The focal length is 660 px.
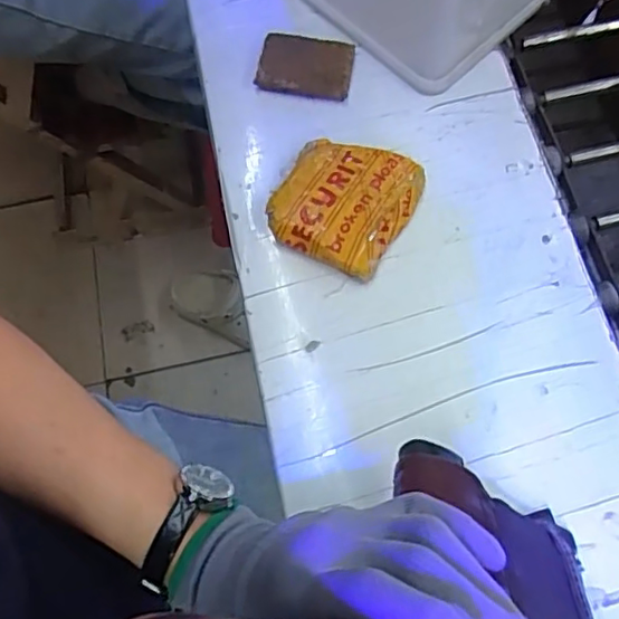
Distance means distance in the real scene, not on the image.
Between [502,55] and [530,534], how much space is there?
34.7cm

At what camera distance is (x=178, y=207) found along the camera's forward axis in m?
1.317

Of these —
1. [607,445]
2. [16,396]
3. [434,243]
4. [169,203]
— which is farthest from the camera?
[169,203]

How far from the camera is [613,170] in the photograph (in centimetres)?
67.8

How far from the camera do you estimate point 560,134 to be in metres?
0.528

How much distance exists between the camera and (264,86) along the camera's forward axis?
0.489 m

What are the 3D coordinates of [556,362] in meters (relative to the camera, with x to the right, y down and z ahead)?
(0.160, 0.033, 0.426)

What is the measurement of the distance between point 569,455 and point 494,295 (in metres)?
0.109

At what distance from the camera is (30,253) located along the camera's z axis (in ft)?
4.325

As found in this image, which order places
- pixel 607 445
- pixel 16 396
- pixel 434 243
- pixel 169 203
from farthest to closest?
pixel 169 203, pixel 434 243, pixel 607 445, pixel 16 396

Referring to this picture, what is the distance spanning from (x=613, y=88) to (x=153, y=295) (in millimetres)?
944

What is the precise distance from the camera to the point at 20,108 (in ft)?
3.069

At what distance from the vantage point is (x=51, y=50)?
2.274ft

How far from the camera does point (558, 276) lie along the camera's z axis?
0.443 m

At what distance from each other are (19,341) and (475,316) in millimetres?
273

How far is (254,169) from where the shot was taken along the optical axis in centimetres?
47.3

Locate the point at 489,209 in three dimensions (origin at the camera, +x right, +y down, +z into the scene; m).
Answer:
(0.127, -0.071, 0.457)

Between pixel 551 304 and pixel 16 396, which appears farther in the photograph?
pixel 551 304

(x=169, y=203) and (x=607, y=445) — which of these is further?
(x=169, y=203)

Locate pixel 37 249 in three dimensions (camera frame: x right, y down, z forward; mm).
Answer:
(-534, -122, 1320)

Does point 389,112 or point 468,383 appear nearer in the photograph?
point 468,383

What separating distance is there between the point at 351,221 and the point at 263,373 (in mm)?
115

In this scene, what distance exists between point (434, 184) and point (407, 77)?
0.088m
